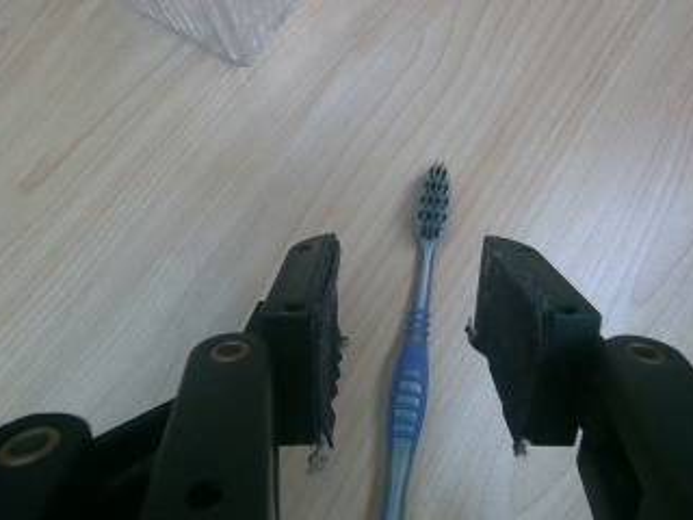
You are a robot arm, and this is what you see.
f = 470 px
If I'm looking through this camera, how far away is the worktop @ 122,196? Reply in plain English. It's roughly 191 mm from the lens.
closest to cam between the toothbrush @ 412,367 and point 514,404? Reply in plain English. That would be point 514,404.
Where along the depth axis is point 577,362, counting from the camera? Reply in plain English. About 74 mm from the camera.
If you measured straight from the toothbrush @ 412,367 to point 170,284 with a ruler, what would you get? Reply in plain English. Just about 97 mm.
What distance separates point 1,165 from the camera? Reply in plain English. Roughly 195 mm.
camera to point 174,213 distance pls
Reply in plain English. Close to 189 mm.
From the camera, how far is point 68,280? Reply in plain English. 185 mm from the camera.
